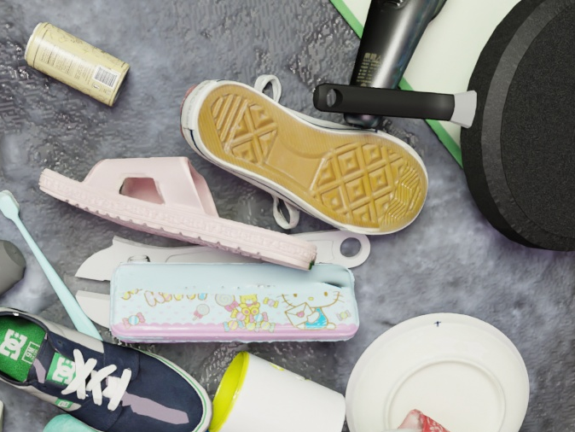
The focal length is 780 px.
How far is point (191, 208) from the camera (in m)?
0.625
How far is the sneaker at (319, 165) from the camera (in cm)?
66.0
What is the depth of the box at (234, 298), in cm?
69.1
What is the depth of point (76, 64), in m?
0.634
